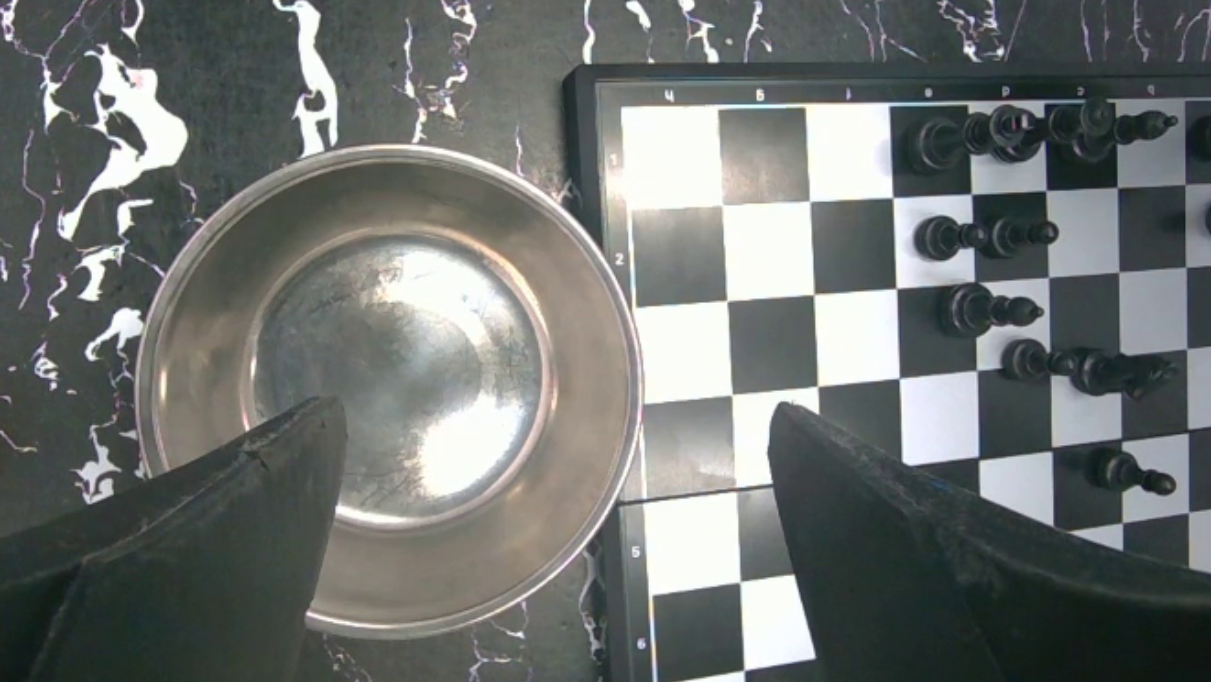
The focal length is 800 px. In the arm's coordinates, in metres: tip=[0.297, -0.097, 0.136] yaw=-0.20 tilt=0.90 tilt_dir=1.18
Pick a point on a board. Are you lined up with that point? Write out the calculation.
Board: pixel (755, 202)
Where the gripper would land if lowered straight down: (481, 377)
Error right in the image ≈ 0.089 m
Error up in the image ≈ 0.058 m
Image right, in the arm's axes = (cos(yaw), sin(yaw)) = (cos(-0.20), sin(-0.20)) = (0.980, -0.199)
Image up, in the arm's axes = (-sin(yaw), cos(yaw)) = (0.199, 0.980)
Move = error right * image right + error up * image up = 0.089 * (0.980, -0.199) + 0.058 * (0.199, 0.980) = (0.099, 0.039) m
New position = tip + move = (0.297, -0.097) + (0.099, 0.039) = (0.396, -0.058) m
Length of the move = sqrt(0.099^2 + 0.039^2) = 0.106 m
Lined up (within 0.02 m)? 0.106 >= 0.02, so no
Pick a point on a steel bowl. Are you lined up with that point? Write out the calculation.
Steel bowl: pixel (389, 285)
Where the gripper would land if lowered straight down: (481, 377)
Error right in the image ≈ -0.029 m
Error up in the image ≈ 0.030 m
Image right, in the arm's axes = (cos(yaw), sin(yaw)) = (cos(-0.20), sin(-0.20)) = (0.980, -0.199)
Image up, in the arm's axes = (-sin(yaw), cos(yaw)) = (0.199, 0.980)
Move = error right * image right + error up * image up = -0.029 * (0.980, -0.199) + 0.030 * (0.199, 0.980) = (-0.022, 0.035) m
New position = tip + move = (0.297, -0.097) + (-0.022, 0.035) = (0.275, -0.062) m
Length of the move = sqrt((-0.022)^2 + 0.035^2) = 0.041 m
Lined up (within 0.02 m)? 0.041 >= 0.02, so no
